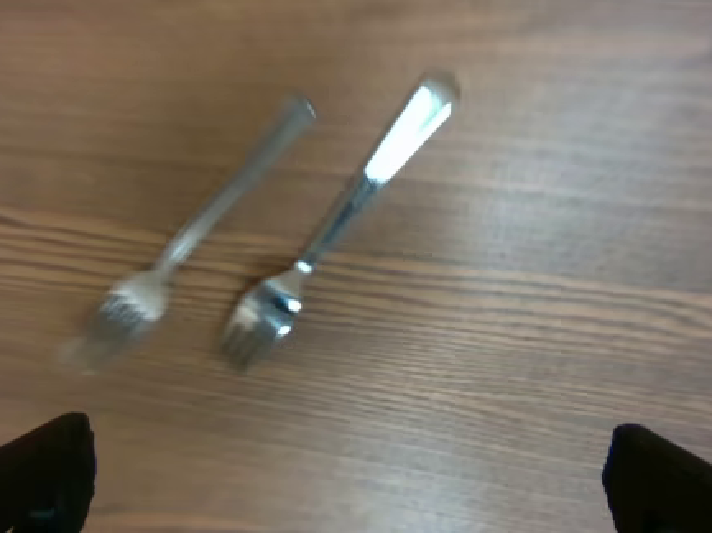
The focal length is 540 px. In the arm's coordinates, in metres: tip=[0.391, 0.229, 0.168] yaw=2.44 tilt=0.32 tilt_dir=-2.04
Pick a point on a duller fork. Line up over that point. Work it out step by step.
Duller fork: at (206, 216)
Going straight down, the gripper lands at: (376, 267)
Gap right in the picture ~ -0.088 m
Gap up in the picture ~ 0.025 m
Picture right, in the arm's axes = (cos(yaw), sin(yaw)) = (cos(2.44), sin(2.44)) = (-0.764, 0.645)
Picture up, in the arm's axes = (-sin(yaw), cos(yaw)) = (-0.645, -0.764)
Move = gap right * picture right + gap up * picture up = -0.088 * (-0.764, 0.645) + 0.025 * (-0.645, -0.764) = (0.051, -0.076) m
Target = tip + move = (0.391, 0.229) + (0.051, -0.076) = (0.442, 0.153) m
Length of the move = sqrt(0.051**2 + (-0.076)**2) = 0.092 m
Lined up already (within 0.02 m)? 0.092 >= 0.02, so no
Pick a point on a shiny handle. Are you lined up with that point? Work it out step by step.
Shiny handle: at (349, 216)
Going straight down, the gripper lands at: (376, 267)
Gap right in the picture ~ -0.014 m
Gap up in the picture ~ 0.026 m
Picture right, in the arm's axes = (cos(yaw), sin(yaw)) = (cos(2.44), sin(2.44)) = (-0.764, 0.645)
Picture up, in the arm's axes = (-sin(yaw), cos(yaw)) = (-0.645, -0.764)
Move = gap right * picture right + gap up * picture up = -0.014 * (-0.764, 0.645) + 0.026 * (-0.645, -0.764) = (-0.006, -0.029) m
Target = tip + move = (0.391, 0.229) + (-0.006, -0.029) = (0.385, 0.200) m
Length of the move = sqrt((-0.006)**2 + (-0.029)**2) = 0.030 m
Lined up (within 0.02 m)? 0.030 >= 0.02, so no
